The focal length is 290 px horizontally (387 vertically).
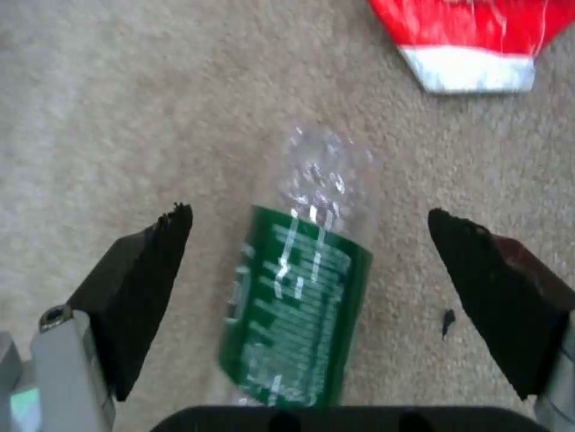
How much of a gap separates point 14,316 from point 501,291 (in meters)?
0.26

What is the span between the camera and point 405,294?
0.590ft

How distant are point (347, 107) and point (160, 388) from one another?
0.18m

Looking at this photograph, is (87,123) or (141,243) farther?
(87,123)

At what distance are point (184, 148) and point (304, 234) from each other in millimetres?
116

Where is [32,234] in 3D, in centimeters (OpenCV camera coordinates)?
(-17.0, 0.9, 19.2)

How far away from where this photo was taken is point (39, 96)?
20.3cm

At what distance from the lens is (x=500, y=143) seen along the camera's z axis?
0.622 ft

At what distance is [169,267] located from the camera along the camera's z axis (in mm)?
105

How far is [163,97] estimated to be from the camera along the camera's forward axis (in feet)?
0.66

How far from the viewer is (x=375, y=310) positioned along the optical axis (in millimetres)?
180

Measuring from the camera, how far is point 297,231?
0.12 meters

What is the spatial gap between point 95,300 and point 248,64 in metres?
0.16

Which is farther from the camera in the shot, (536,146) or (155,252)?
(536,146)

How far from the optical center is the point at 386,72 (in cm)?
19.7

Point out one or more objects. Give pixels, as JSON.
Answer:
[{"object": "clear bottle", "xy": [299, 288]}]

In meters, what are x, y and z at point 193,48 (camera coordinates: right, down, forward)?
(-0.067, -0.088, 0.204)

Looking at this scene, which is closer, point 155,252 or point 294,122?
point 155,252
